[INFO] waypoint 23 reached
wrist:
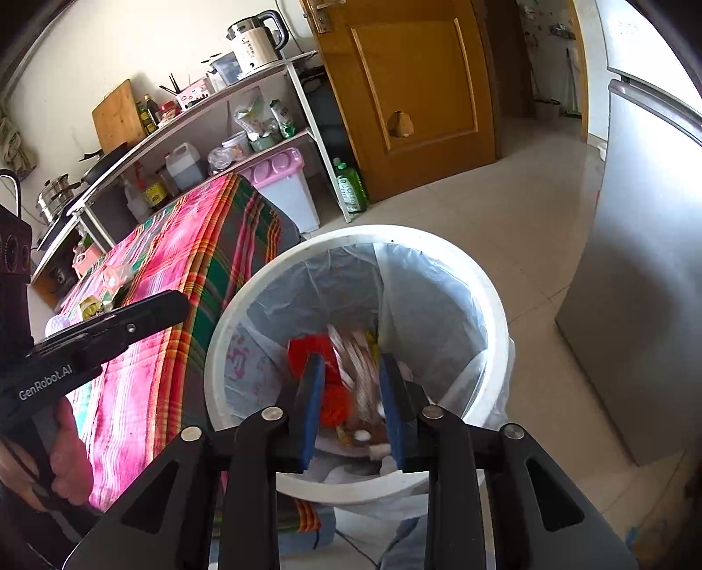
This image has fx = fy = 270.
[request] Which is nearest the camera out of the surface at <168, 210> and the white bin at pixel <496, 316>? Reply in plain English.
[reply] Of the white bin at pixel <496, 316> and the surface at <168, 210>, the one nearer the lens is the white bin at pixel <496, 316>.
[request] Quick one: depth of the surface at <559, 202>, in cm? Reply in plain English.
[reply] Along the camera's viewing axis, the surface at <559, 202> is 86.9 cm out.
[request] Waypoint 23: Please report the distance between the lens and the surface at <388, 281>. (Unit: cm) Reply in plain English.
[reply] Relative to the camera, the surface at <388, 281> sits at a depth of 28.1 cm.
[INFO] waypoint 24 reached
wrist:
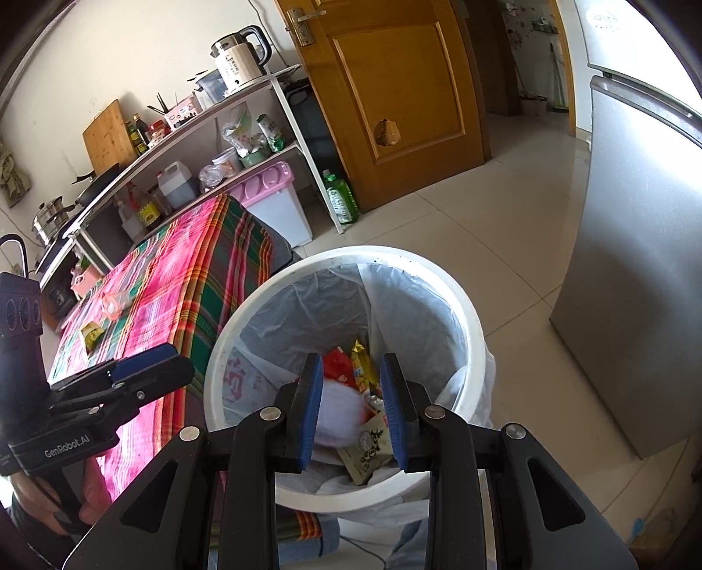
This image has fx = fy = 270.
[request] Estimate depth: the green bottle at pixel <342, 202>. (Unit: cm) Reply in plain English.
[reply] The camera sees the green bottle at pixel <342, 202> at a depth of 107.6 cm.
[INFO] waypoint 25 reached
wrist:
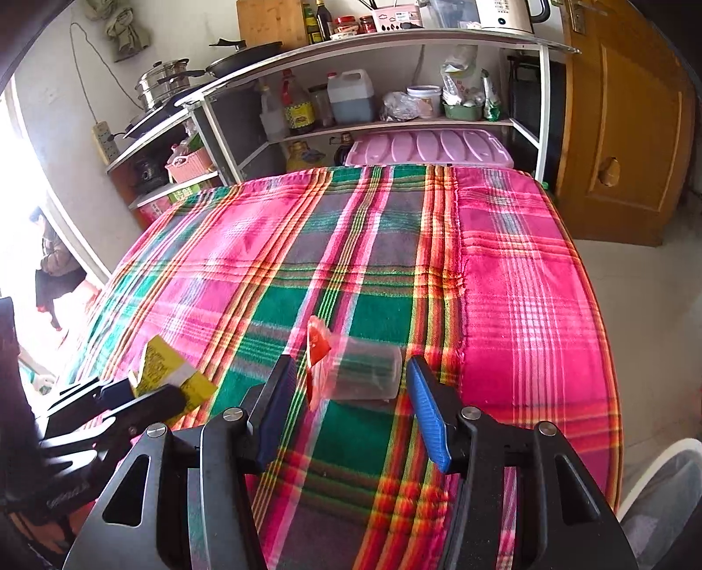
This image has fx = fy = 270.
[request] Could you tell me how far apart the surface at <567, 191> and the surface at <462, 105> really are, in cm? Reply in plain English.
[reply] Measured point to point, the surface at <567, 191> and the surface at <462, 105> are 46.9 cm apart.
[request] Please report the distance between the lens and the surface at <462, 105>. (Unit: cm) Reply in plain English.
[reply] Along the camera's viewing axis, the surface at <462, 105> is 69.6 cm out.
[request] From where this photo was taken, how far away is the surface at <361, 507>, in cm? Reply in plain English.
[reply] The camera is separated from the surface at <361, 507> by 9.7 cm.
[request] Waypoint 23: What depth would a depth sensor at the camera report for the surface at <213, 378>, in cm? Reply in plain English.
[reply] The surface at <213, 378> is at a depth of 19.2 cm.
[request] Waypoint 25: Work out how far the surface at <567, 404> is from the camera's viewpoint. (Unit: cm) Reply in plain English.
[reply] Measured from the camera, the surface at <567, 404> is 9.9 cm away.
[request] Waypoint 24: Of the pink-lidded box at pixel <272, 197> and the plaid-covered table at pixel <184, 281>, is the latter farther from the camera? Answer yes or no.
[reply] no
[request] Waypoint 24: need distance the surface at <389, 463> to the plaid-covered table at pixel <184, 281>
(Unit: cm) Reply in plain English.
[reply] From the surface at <389, 463> to the plaid-covered table at pixel <184, 281> it is 29.8 cm.
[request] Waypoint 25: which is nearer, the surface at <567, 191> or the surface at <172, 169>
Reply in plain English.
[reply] Of the surface at <567, 191> and the surface at <172, 169>, the camera is closer to the surface at <567, 191>.
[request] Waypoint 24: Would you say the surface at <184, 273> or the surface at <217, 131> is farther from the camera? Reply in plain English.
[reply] Between the surface at <184, 273> and the surface at <217, 131>, the greater distance from the camera belongs to the surface at <217, 131>.
